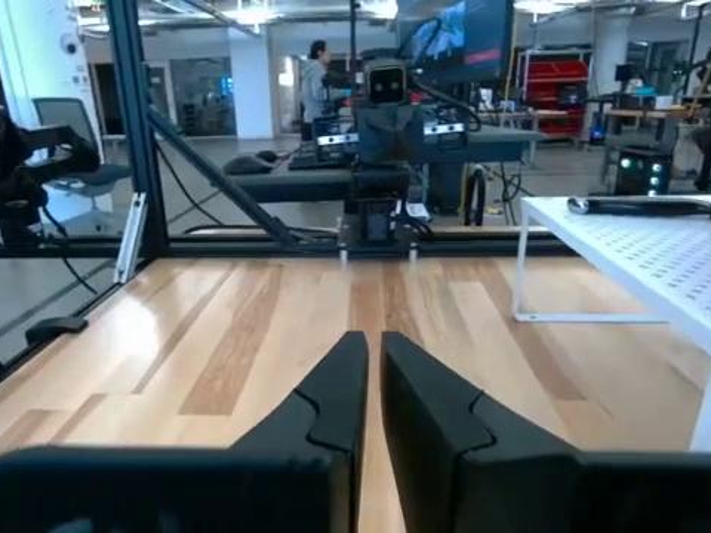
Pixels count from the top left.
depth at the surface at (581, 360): 46.9 cm
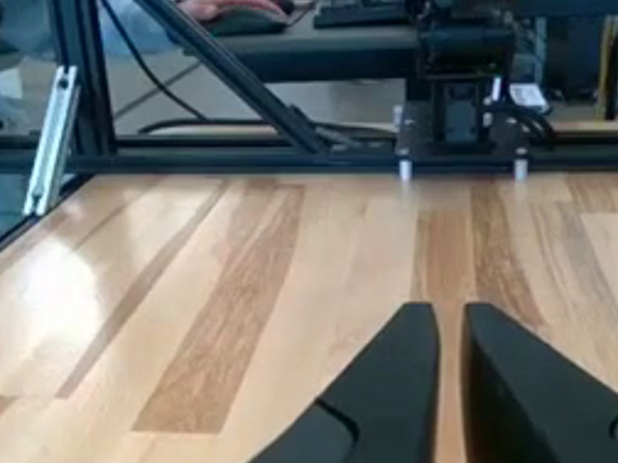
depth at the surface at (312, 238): 61.9 cm
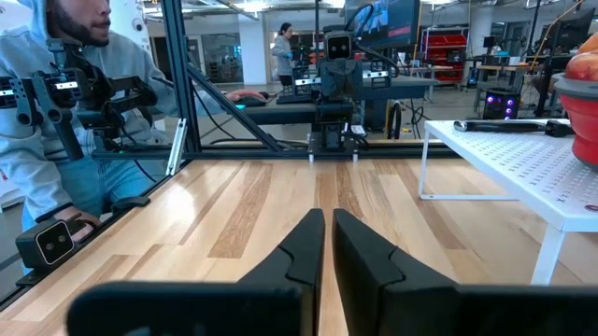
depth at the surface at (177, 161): 70.6 cm
